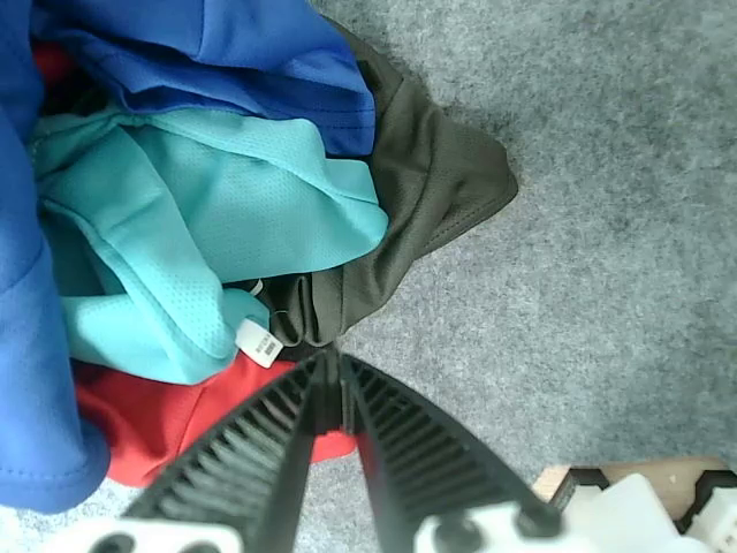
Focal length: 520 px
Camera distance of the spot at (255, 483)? 3.4 inches
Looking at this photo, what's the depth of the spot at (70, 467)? 5.5 inches
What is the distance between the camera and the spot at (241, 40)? 6.3 inches
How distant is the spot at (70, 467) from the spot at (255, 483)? 3.3 inches
